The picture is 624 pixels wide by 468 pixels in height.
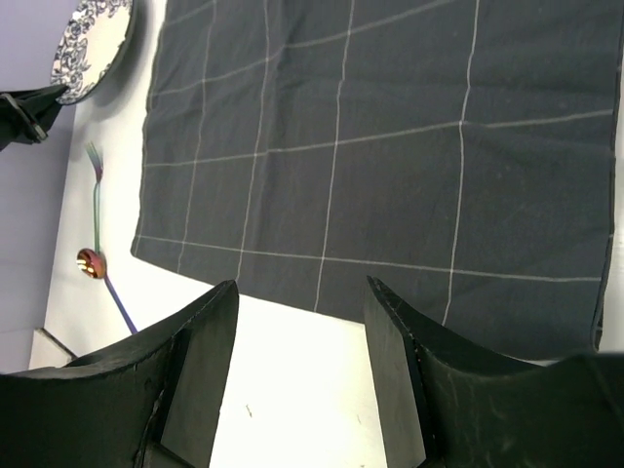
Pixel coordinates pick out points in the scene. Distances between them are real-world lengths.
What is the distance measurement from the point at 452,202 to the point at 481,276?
4.6cm

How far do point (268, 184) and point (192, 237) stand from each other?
12.2 centimetres

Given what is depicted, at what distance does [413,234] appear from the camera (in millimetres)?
244

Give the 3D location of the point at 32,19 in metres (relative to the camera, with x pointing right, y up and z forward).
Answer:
(-0.490, 0.378, 0.664)

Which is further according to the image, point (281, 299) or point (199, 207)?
point (199, 207)

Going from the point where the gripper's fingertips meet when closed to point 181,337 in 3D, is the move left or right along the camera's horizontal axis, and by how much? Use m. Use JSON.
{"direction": "left", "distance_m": 0.025}

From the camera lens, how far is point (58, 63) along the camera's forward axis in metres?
0.65

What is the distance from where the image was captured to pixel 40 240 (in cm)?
70.3

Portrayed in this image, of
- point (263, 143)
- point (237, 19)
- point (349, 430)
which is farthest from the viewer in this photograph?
point (237, 19)

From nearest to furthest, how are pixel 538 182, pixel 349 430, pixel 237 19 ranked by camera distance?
pixel 538 182 → pixel 349 430 → pixel 237 19

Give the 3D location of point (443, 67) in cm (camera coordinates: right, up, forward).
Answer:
(8.1, 10.6, 24.0)

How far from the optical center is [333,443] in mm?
270

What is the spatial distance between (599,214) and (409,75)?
14.1cm

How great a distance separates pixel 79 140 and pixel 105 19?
208 millimetres

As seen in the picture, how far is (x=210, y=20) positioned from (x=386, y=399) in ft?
1.43

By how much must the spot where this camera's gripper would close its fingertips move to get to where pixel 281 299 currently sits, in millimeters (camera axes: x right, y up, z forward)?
(-21, -32, 166)

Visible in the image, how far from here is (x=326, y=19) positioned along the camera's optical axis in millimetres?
308

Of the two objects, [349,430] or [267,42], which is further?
[267,42]

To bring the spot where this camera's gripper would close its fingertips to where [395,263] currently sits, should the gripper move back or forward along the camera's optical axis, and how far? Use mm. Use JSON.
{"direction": "forward", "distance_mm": 102}

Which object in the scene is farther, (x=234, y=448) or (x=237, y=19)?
(x=237, y=19)

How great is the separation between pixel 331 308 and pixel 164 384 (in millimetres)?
210

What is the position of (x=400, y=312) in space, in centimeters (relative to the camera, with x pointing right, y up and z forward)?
(2.4, -2.1, 10.5)

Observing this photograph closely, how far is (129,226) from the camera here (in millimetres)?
509

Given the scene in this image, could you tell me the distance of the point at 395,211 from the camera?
0.26 meters

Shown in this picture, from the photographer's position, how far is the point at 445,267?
0.23 m

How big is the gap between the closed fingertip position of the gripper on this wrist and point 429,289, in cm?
11.4

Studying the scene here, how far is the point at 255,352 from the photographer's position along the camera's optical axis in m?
0.33
